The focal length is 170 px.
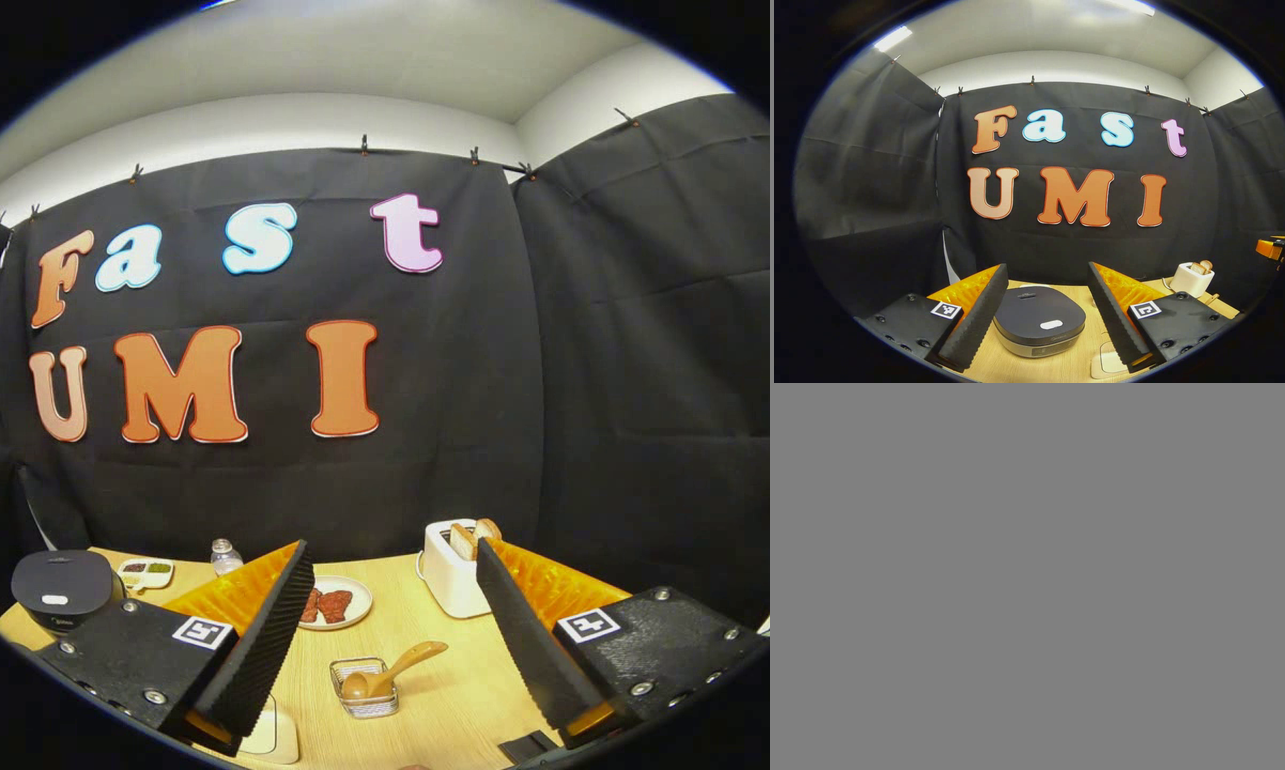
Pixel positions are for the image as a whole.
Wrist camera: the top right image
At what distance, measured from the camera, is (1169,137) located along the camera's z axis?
702 mm

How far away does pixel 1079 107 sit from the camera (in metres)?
0.81

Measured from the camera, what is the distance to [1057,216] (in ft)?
2.63

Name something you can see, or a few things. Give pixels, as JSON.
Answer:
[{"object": "pale button", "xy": [1050, 324]}]

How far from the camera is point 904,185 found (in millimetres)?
710

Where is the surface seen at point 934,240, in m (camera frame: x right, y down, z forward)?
(-0.577, 0.323, 0.866)

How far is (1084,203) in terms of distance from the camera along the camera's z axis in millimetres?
785

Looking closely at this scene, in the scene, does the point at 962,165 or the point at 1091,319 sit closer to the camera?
the point at 1091,319

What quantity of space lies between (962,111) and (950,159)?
1.216 ft

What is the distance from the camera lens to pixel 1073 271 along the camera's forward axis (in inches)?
30.85

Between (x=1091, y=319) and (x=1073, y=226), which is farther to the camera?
(x=1073, y=226)

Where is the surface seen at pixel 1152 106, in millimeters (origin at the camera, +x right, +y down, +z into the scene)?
(746, -613, 728)

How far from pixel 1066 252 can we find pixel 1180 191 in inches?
29.86

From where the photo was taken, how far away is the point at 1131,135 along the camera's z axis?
0.75 metres

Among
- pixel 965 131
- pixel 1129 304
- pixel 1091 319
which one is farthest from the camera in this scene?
pixel 965 131

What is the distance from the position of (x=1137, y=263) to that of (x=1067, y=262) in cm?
40.5

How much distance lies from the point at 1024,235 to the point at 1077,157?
0.52 meters

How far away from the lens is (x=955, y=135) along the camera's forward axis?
95.9cm
